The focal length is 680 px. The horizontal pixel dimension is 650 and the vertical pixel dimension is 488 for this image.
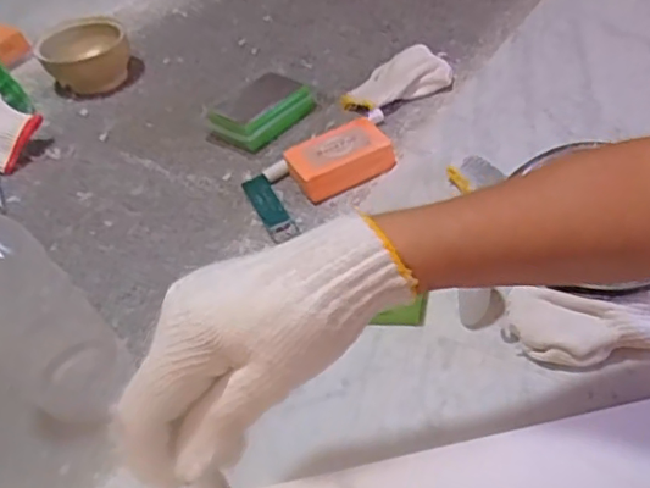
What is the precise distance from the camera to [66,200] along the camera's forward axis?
741 millimetres

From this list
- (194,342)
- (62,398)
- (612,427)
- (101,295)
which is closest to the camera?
(194,342)

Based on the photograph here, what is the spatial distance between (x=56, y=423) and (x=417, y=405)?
255 millimetres

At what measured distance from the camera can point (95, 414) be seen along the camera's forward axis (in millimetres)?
532

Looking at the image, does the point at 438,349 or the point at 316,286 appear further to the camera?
the point at 438,349

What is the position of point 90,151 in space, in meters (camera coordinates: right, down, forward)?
(-0.235, -0.095, 0.791)

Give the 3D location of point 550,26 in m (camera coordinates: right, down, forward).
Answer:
(0.273, -0.264, 0.788)

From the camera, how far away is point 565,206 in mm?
307

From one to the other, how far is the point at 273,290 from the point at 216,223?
377 millimetres

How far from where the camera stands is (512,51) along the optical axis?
777 millimetres

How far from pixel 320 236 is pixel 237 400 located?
0.081 m

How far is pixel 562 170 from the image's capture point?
0.315 metres

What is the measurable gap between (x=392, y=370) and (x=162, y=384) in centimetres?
22.8

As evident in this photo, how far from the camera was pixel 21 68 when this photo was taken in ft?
3.018

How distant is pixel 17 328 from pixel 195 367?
8.63 inches

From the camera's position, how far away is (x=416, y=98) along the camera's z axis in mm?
754

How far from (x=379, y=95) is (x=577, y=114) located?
21.2 cm

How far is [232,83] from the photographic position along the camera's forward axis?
0.840 m

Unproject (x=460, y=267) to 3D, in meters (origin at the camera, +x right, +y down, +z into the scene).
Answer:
(0.066, 0.012, 0.319)

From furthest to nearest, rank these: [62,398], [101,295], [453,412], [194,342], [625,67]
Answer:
[625,67], [101,295], [62,398], [453,412], [194,342]

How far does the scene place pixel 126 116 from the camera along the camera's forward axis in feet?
2.733

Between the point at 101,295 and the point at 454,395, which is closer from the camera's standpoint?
the point at 454,395
